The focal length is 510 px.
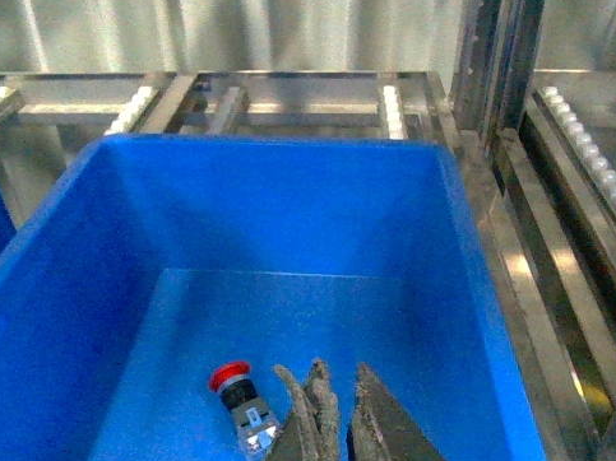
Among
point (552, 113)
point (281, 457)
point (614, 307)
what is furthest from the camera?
point (552, 113)

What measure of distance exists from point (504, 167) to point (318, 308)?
1.621 ft

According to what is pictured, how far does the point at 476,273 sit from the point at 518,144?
60.8 cm

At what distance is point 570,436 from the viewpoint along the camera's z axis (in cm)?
42.2

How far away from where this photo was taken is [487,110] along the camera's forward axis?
92.2cm

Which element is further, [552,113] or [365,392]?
[552,113]

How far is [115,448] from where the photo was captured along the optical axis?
1.379ft

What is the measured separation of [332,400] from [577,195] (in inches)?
30.19

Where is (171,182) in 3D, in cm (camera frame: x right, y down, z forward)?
(-14.4, -5.0, 54.0)

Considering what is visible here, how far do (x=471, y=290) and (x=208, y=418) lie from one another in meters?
0.26

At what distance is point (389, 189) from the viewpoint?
0.53 m

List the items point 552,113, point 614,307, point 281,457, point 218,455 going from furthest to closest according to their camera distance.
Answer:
point 552,113 > point 614,307 > point 218,455 > point 281,457

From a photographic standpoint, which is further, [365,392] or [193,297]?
[193,297]

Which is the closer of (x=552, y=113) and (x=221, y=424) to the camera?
(x=221, y=424)

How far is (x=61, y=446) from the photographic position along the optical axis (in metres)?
0.41

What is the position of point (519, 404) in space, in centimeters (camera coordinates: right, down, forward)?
(11.6, 9.6, 27.3)

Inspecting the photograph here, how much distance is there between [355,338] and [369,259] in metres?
0.10

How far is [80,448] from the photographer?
419 mm

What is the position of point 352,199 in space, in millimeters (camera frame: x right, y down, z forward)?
(47, -32, 539)

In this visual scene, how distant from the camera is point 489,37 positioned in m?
0.88

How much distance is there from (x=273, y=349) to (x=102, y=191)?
23.2cm

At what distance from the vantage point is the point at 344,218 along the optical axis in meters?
0.55

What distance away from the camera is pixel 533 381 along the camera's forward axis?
48.3 centimetres
